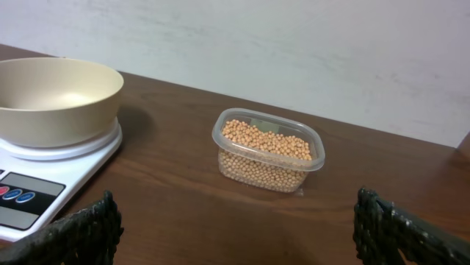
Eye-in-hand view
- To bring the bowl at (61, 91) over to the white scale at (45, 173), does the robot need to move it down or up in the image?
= down
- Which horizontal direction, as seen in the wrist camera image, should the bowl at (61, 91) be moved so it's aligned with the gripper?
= right
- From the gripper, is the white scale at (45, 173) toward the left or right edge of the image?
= left
